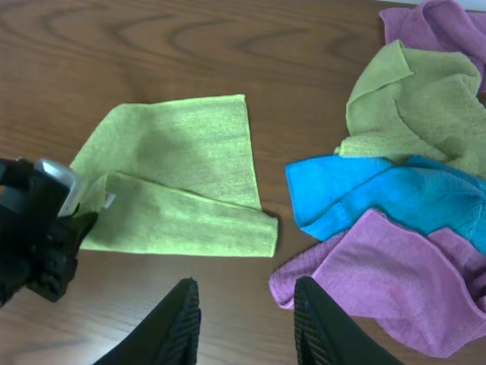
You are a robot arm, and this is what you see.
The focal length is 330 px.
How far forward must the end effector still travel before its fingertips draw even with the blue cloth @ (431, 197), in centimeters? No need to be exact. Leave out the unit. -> 26
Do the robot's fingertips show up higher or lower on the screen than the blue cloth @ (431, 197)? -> Lower.
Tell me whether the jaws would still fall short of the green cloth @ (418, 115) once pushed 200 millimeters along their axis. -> Yep.
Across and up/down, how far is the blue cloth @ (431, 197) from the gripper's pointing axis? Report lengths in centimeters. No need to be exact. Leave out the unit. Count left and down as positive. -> [-21, 10]
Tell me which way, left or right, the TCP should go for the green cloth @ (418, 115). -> right
